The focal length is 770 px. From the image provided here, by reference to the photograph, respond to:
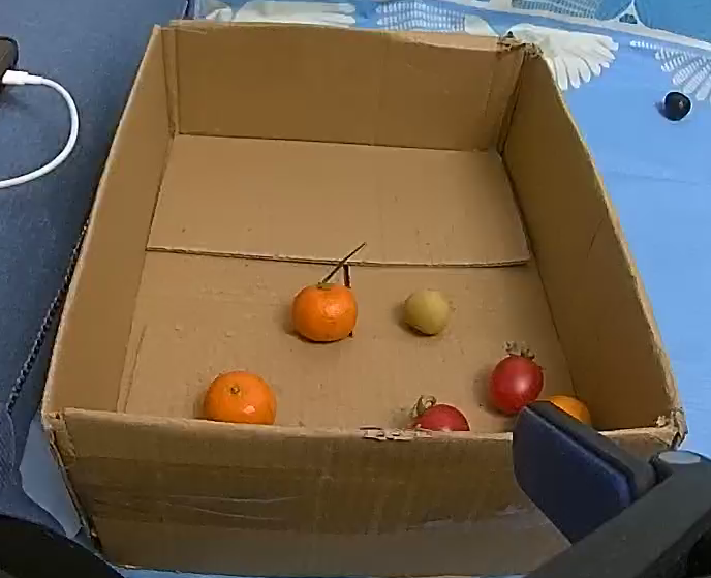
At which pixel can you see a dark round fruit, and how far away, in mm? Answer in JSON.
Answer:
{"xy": [675, 105], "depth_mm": 711}

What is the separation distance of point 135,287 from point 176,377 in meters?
0.074

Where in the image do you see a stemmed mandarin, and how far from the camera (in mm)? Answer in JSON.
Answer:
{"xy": [323, 312], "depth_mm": 455}

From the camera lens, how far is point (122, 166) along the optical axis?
16.93 inches

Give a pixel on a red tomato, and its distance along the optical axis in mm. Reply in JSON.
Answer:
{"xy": [515, 382], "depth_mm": 429}

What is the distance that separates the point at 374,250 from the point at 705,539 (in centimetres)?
44.8

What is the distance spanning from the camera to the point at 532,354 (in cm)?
44.2

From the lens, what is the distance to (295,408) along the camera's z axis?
1.421ft

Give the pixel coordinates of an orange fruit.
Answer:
[572,407]

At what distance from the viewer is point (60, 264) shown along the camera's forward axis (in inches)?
17.23

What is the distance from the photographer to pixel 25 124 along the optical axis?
0.408 metres

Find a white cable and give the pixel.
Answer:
(49,168)

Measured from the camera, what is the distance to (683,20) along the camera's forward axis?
0.800 m

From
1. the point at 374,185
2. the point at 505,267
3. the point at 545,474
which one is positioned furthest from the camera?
the point at 374,185

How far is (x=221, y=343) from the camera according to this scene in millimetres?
461

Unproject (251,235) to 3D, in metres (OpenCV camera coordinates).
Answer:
(-0.072, -0.037, 0.528)

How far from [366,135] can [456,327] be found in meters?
0.190

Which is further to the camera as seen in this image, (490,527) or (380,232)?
(380,232)

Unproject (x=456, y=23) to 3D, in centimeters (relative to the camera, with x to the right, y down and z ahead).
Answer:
(11.3, -28.3, 79.2)

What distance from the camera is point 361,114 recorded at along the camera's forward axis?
0.586 metres

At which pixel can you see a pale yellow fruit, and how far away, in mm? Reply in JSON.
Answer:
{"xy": [427, 312], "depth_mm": 473}

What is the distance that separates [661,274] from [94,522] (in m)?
0.446
